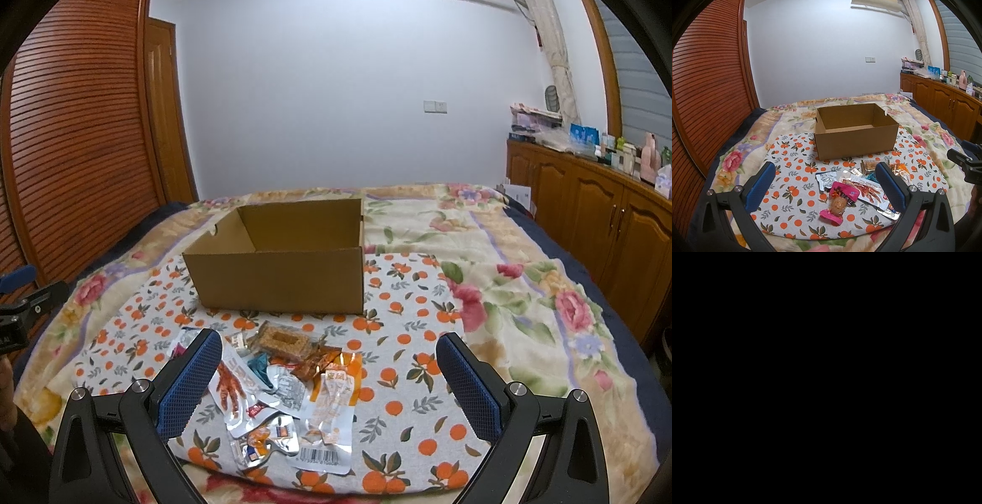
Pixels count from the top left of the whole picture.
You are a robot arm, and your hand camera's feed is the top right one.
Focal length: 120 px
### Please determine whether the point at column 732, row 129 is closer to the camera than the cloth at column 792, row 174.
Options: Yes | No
No

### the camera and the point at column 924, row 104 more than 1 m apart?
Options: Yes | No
Yes

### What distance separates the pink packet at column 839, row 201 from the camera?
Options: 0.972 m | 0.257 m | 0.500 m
0.257 m

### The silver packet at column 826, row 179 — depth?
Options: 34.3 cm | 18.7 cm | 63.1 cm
34.3 cm

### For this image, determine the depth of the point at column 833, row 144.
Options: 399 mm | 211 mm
399 mm

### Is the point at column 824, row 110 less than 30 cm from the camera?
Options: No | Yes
No

